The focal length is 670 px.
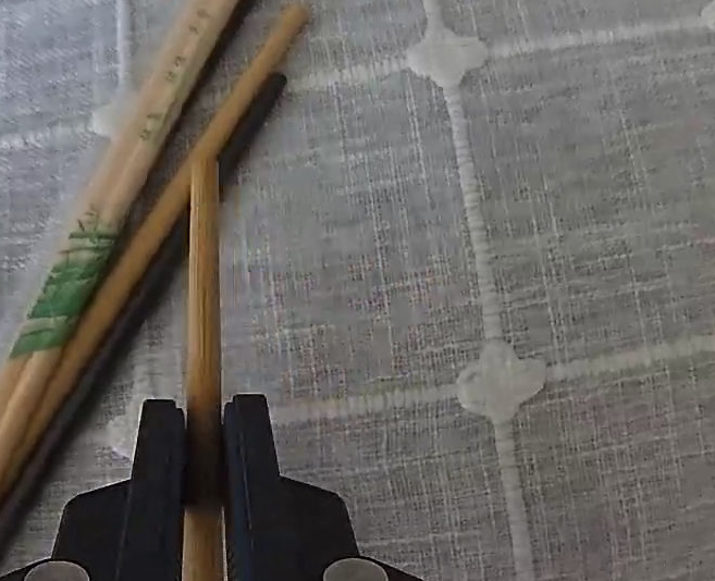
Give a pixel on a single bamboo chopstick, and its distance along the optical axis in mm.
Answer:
(202,288), 147 mm

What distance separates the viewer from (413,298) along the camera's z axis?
16.0cm

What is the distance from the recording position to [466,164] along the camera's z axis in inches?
6.45

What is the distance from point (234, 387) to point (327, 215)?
40 mm

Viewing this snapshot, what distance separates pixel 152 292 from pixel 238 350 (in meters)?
0.022

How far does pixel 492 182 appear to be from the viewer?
0.163 metres

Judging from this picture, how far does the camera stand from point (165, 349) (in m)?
0.159

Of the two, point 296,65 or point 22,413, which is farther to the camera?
point 296,65

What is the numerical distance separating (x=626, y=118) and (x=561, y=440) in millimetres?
69

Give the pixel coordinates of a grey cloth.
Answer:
[581,125]

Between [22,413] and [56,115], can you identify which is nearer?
[22,413]

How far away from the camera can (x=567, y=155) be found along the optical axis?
0.535ft

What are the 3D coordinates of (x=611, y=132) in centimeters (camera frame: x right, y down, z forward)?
(5.6, -3.2, 16.3)

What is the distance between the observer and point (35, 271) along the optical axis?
16.4 centimetres

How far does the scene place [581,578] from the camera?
0.146 m

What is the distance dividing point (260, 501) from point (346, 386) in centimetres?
6.0

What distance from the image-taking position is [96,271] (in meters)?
0.154

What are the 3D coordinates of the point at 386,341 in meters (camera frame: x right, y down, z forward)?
(0.006, 0.010, 0.158)
